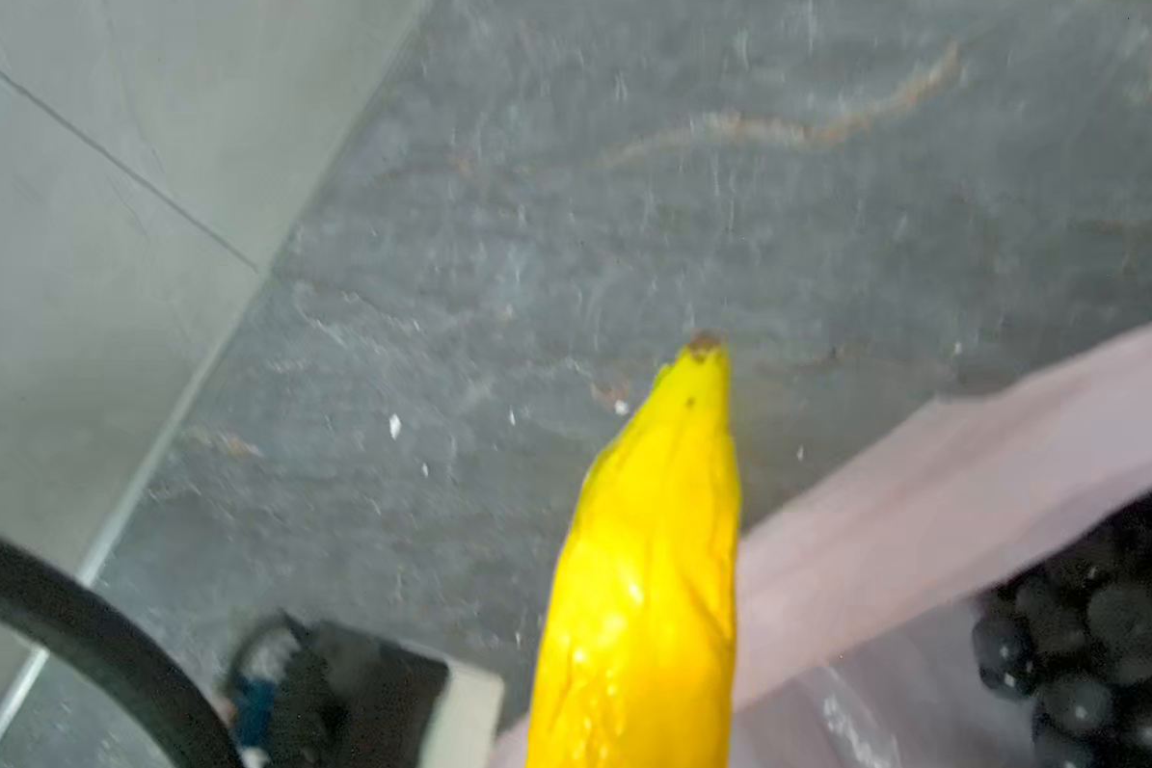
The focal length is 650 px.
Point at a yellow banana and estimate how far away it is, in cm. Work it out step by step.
Location: (636, 656)
Endpoints: (534, 688), (731, 702)
Size in the image = sqrt((731 - 534)^2 + (702 - 688)^2) = 197 px
Physical size: about 2.5 cm
Depth = focal length * physical size / size in the image = 650 * 2.5 / 197 = 8.2 cm
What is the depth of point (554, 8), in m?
0.406
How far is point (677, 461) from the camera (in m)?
0.084
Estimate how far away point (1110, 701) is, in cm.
19.6
